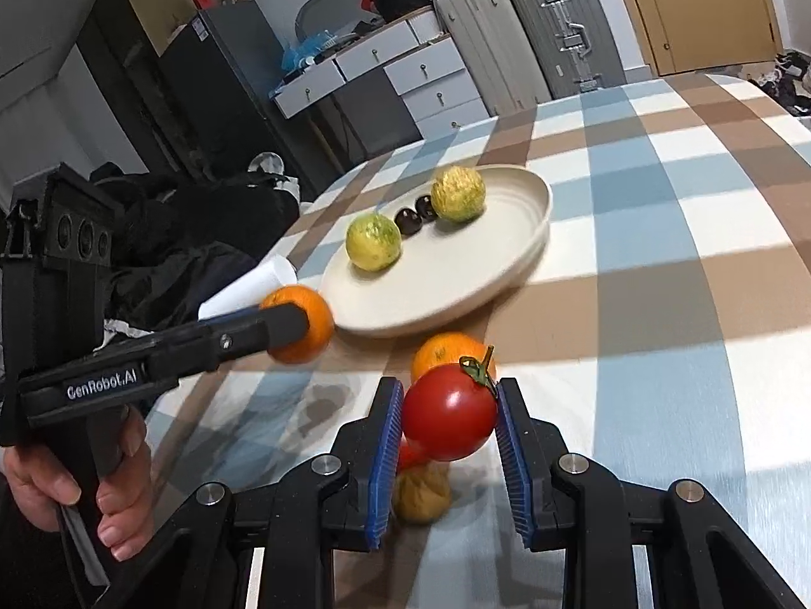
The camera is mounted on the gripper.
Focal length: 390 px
Input: How wide is the red tomato @ [448, 414] from the gripper's point of view?
Output: From the image, the width of the red tomato @ [448, 414] is estimated at 0.028 metres.
Input: I want to know how far the wrinkled yellow fruit @ [423, 500] is from the dark round fruit @ [405, 219].
Output: As the crow flies, the wrinkled yellow fruit @ [423, 500] to the dark round fruit @ [405, 219] is 0.259 metres.
Input: Can you tell me whether the dark round fruit @ [405, 219] or the white plate is closer to the camera?
Output: Depth-wise, of the dark round fruit @ [405, 219] and the white plate, the nearer is the white plate.
Input: Estimate the real-world distance between the white plate @ [448, 271] and the red tomato @ [448, 414].
Output: Taking depth into account, the white plate @ [448, 271] and the red tomato @ [448, 414] are 0.189 metres apart.
Input: how far away is the wrinkled yellow fruit @ [423, 500] from the camera in this shot
Output: In camera coordinates, the wrinkled yellow fruit @ [423, 500] has a depth of 0.143 metres.
